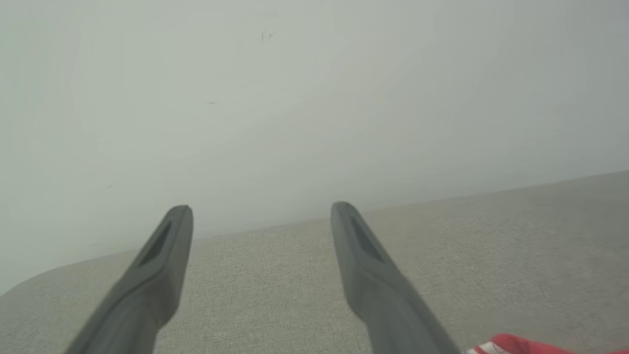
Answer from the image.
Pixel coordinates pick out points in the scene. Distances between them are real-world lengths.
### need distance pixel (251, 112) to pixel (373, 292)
My estimate is 553 millimetres.

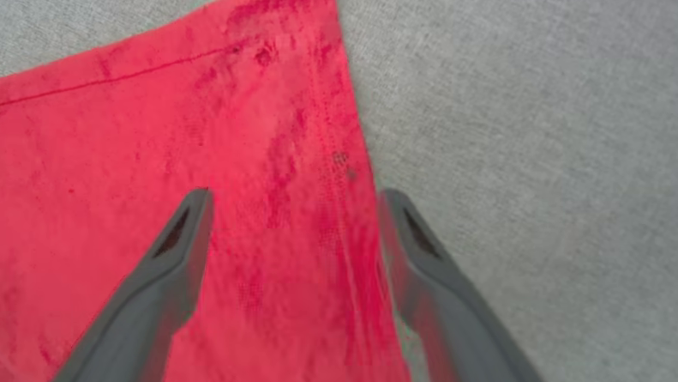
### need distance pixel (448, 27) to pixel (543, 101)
My estimate is 53 millimetres.

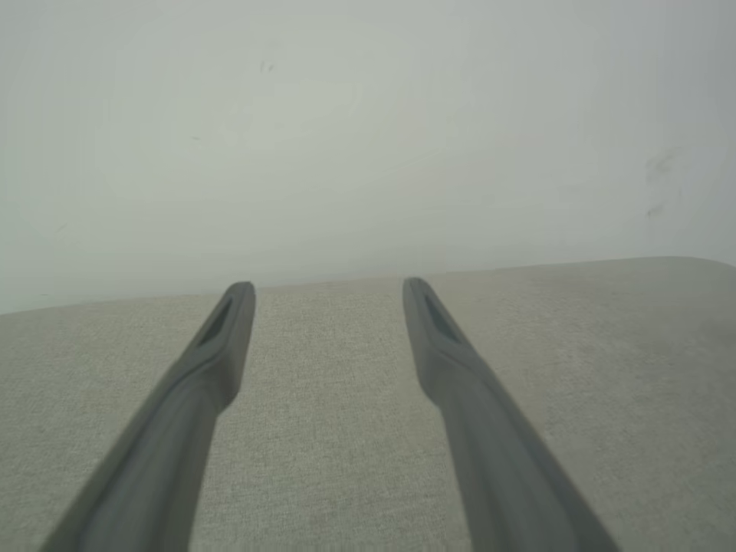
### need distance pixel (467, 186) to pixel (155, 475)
My estimate is 652 millimetres.

